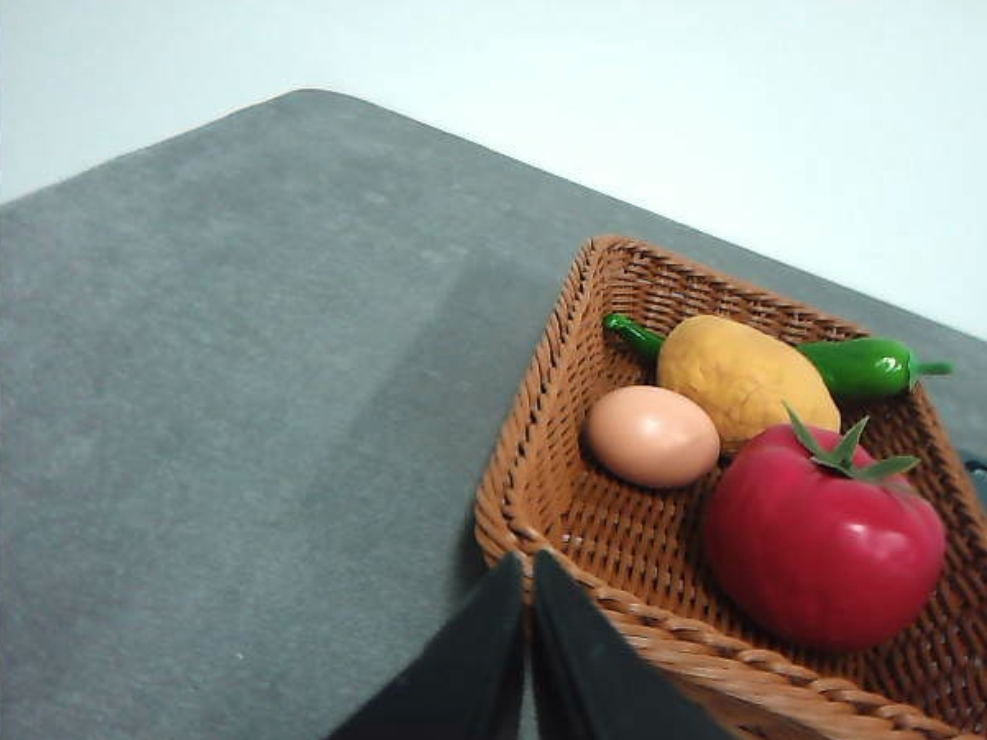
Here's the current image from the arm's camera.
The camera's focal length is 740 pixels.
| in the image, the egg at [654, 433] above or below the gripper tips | above |
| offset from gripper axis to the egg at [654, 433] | 5.2 centimetres right, 5.4 centimetres down |
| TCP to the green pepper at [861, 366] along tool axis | 26.7 centimetres |
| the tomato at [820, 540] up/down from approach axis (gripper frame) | 6.1 centimetres down |
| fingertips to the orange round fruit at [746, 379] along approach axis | 21.9 centimetres |
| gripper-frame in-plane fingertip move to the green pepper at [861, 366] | 17.3 centimetres right, 5.3 centimetres down |
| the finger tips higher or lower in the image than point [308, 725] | higher |
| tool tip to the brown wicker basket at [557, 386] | 16.6 centimetres |
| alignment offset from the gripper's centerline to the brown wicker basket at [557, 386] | 1.0 centimetres right, 2.6 centimetres down |
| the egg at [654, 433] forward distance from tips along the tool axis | 18.3 centimetres |
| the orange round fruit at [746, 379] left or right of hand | right |
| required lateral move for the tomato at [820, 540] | right |
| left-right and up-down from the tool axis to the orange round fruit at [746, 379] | 9.9 centimetres right, 4.3 centimetres down |
